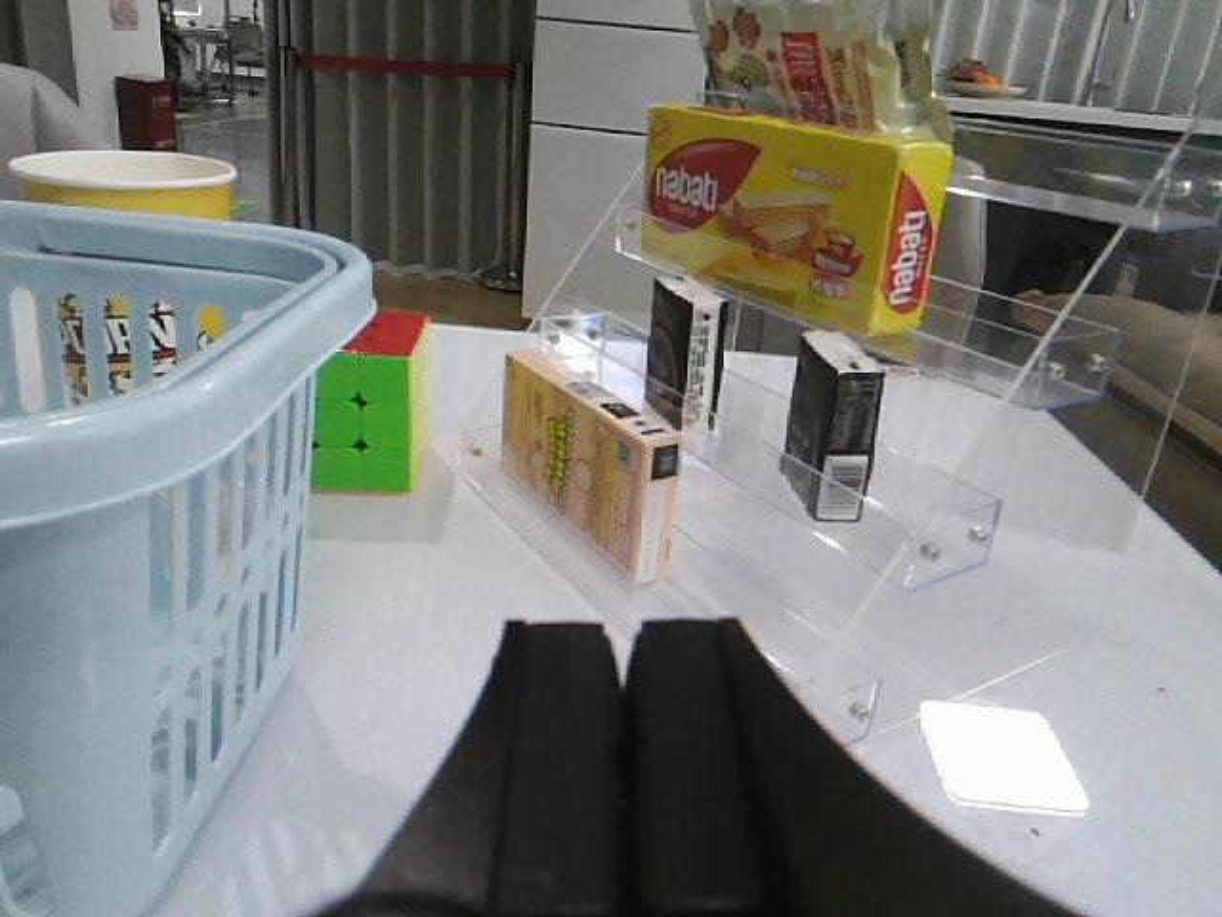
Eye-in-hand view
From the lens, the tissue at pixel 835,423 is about 41 centimeters away.
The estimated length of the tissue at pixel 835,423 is 8 centimeters.
